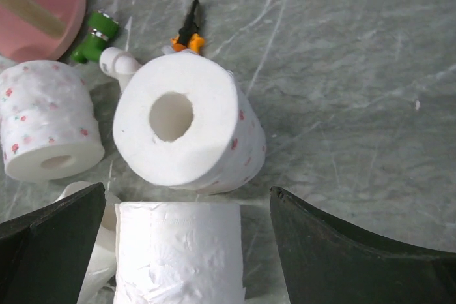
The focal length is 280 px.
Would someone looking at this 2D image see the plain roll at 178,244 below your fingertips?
yes
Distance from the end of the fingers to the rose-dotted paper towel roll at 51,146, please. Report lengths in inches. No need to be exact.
9
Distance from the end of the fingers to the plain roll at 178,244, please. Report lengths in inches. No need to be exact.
3
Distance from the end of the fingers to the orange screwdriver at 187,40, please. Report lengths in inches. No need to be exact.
10
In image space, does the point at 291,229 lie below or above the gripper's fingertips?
below
